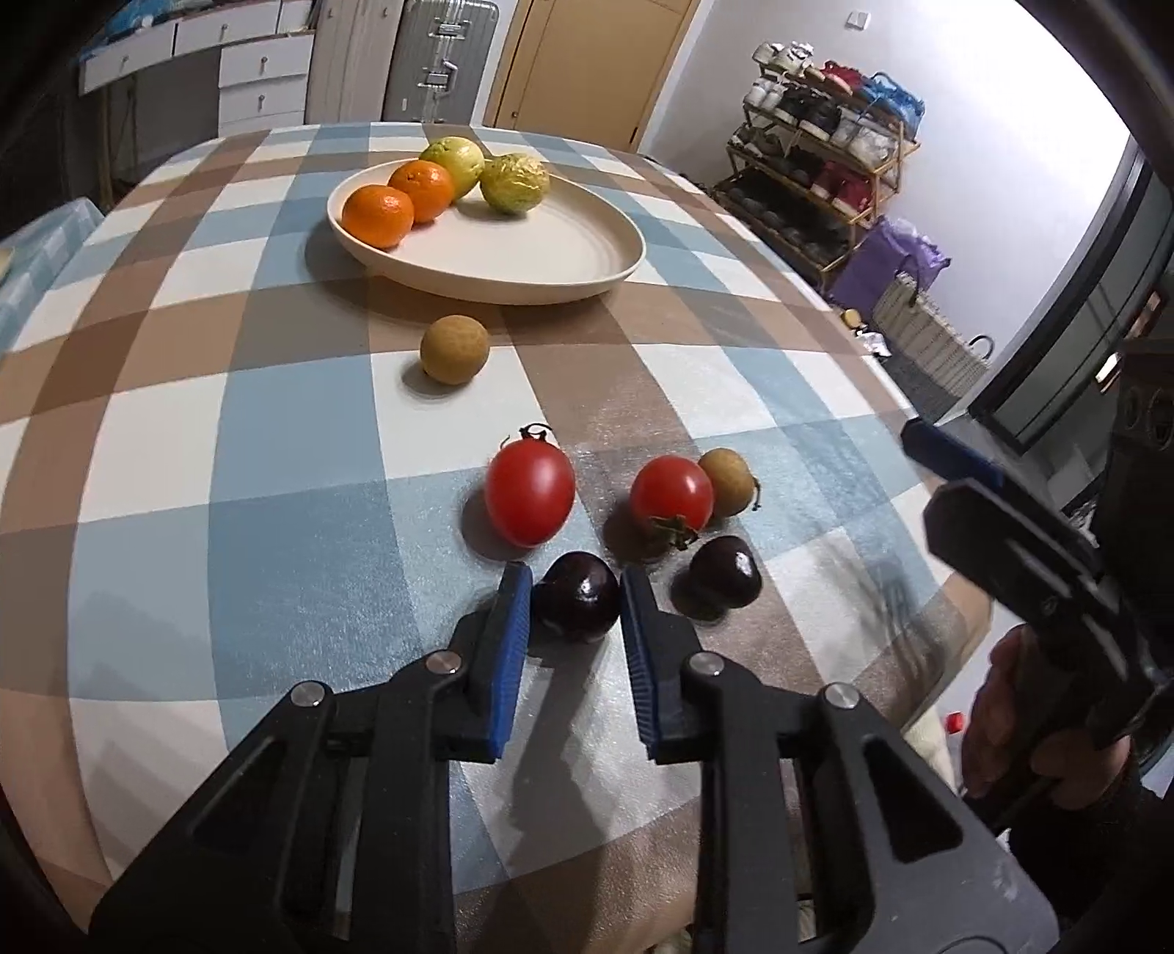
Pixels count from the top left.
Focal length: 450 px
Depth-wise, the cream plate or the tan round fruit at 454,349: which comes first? the tan round fruit
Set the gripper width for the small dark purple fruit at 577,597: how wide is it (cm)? 2.6 cm
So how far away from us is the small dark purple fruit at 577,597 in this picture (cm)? 13.0 cm
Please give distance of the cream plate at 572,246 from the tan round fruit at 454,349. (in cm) 18.3 cm
